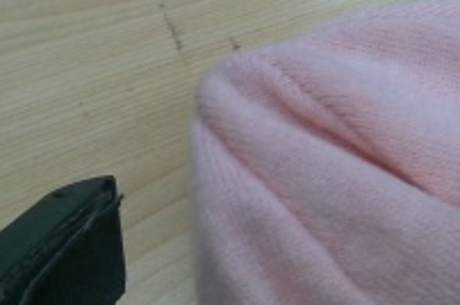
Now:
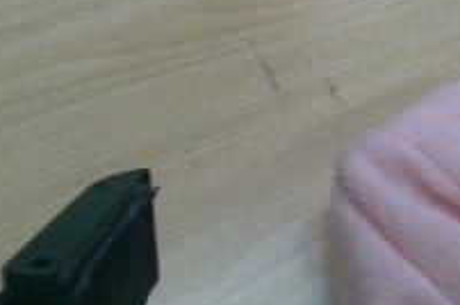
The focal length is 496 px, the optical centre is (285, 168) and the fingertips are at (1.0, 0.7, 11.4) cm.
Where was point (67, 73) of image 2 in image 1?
out of view
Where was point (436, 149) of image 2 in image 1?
[293, 64]
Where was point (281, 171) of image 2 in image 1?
[173, 122]
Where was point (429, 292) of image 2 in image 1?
[275, 211]
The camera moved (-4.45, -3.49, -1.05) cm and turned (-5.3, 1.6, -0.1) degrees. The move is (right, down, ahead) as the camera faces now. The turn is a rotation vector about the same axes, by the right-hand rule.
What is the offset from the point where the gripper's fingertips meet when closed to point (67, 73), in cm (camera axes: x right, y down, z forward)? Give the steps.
Same point in image 1: out of view, so can't triangulate
Depth by eye ~ 20.8 cm
Right of the camera = (x - centre x) * depth / focal length = (67 - 285) * 20.8 / 496 = -9.1 cm
Down from the camera = (y - centre y) * depth / focal length = (73 - 168) * 20.8 / 496 = -4.0 cm
Offset = (right, down, depth) - fingertips = (-9.1, -4.0, 20.8) - (1.0, 0.7, 11.4) = (-10.1, -4.7, 9.4) cm
Between the fingers? no
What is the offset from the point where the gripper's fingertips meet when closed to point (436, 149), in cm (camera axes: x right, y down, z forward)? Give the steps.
Same point in image 1: (293, 64)
Lens distortion: small
With the camera's turn undone = (293, 64) rotated by (5.3, -1.6, 0.1) degrees = (279, 15)
Parallax in x = 279 - 436 = -157 px
Pixels from centre = 279 - 285 = -6 px
Depth = (focal length * move right - pixels from centre * move ahead) / parallax = (496 * (-4.45) - (-6) * (-1.05)) / (-157) = (-2207.2 - 6.3) / (-157) = -2213.5 / (-157) = 14.1 cm
Right of the camera = (x - centre x) * depth / focal length = (436 - 285) * 14.1 / 496 = 4.3 cm
Down from the camera = (y - centre y) * depth / focal length = (149 - 168) * 14.1 / 496 = -0.5 cm
Offset = (right, down, depth) - fingertips = (4.3, -0.5, 14.1) - (1.0, 0.7, 11.4) = (3.3, -1.2, 2.7) cm
Between the fingers? no
